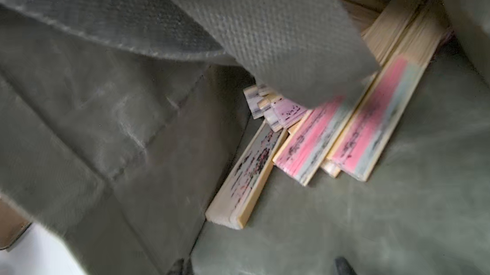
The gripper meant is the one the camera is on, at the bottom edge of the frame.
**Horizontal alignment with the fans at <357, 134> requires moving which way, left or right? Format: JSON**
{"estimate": "right"}

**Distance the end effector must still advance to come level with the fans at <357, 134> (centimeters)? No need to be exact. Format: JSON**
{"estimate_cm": 14}

